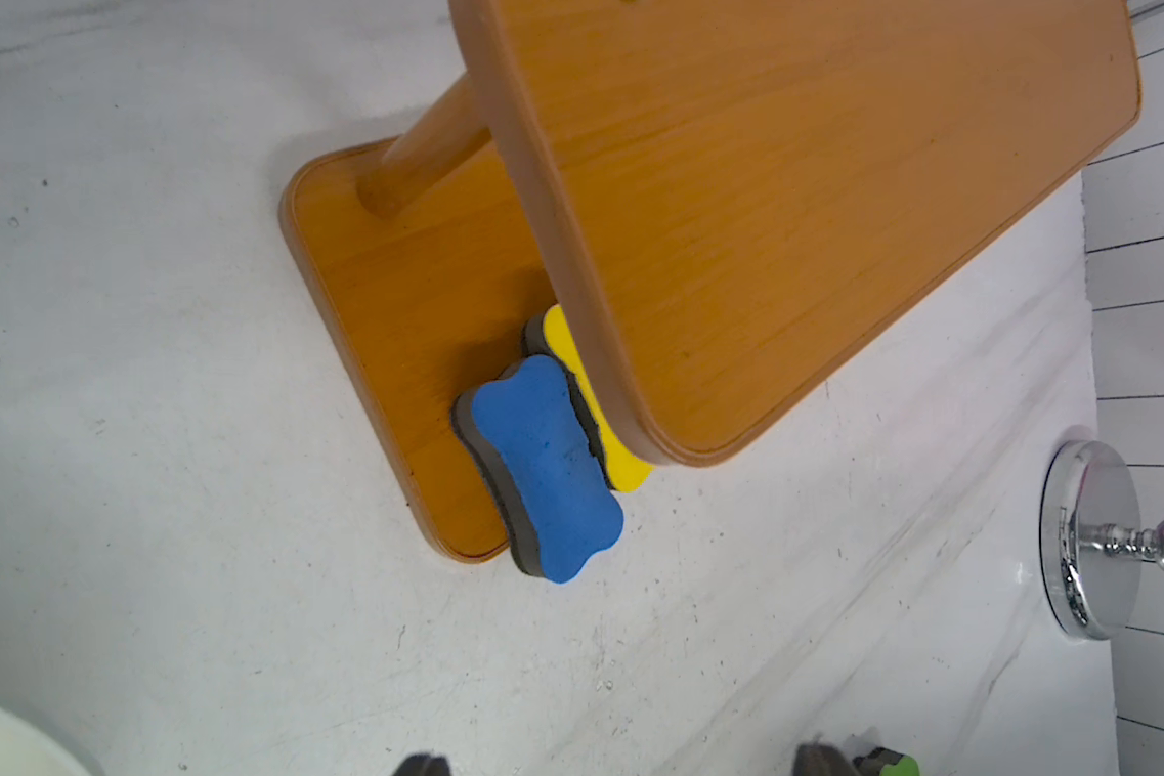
(1) The blue eraser at (x=519, y=427) — depth? (Unit: cm) Return JSON.
Solution: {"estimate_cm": 23.1}
(2) Tell me how wide the blue eraser at (x=519, y=427) is. (Unit: cm) Return JSON.
Solution: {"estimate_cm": 3.7}
(3) Before I go further, how long is the blue eraser at (x=519, y=427)? (Unit: cm) Return JSON.
Solution: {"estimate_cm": 6.8}
